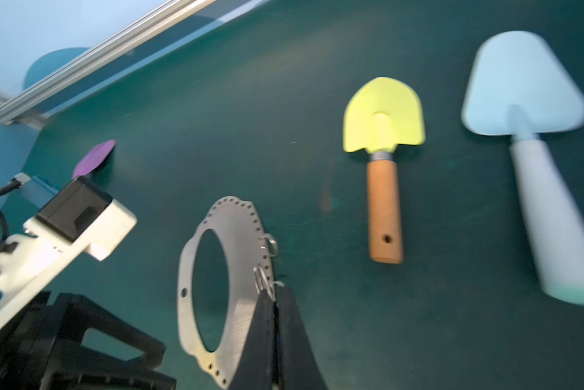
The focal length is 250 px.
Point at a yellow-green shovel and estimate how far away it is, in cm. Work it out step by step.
Location: (384, 124)
Opposite edges: (381, 262), (385, 77)
Size in the image = sqrt((385 - 381)^2 + (262 - 77)^2) = 185 px
Actual size ≈ 18.3 cm
Depth = focal length * actual size / size in the image = 250 * 18.3 / 185 = 24.7 cm
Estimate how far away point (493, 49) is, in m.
0.221
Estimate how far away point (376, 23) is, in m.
0.323
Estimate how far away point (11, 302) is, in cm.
12.0
